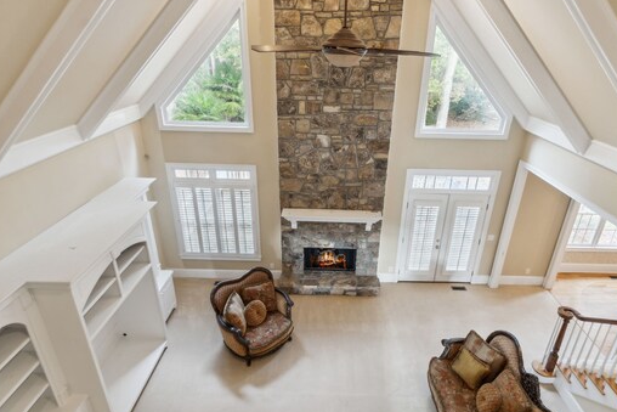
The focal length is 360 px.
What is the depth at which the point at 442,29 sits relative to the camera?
558 centimetres

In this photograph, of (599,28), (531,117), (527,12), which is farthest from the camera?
(531,117)

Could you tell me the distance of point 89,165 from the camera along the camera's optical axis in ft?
17.4

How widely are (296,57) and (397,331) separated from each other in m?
4.98

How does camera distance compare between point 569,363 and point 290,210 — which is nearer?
point 569,363

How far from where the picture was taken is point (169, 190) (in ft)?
22.9

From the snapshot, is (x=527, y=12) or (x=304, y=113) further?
(x=304, y=113)

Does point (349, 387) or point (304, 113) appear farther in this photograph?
point (304, 113)

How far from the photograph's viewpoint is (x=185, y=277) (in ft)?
25.3

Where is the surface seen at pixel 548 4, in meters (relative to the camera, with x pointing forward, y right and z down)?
(3.18, 2.29, -1.93)

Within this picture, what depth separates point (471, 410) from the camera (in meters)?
4.35

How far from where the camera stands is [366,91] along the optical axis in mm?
5986

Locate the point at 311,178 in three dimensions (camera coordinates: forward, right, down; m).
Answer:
(6.66, 0.08, -0.53)

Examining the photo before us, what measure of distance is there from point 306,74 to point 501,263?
210 inches

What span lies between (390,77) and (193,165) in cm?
387

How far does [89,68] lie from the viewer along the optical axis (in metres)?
4.02

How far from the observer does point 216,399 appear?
16.7 feet

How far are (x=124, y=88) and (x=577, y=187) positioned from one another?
6.32 m

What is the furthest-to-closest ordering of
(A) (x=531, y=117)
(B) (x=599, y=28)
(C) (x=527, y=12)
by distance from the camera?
(A) (x=531, y=117), (C) (x=527, y=12), (B) (x=599, y=28)

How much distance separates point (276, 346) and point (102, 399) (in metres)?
2.31

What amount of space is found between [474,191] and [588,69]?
3.39 meters

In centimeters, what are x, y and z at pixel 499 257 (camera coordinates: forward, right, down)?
(698, 392, 104)

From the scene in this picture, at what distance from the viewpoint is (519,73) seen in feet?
16.2
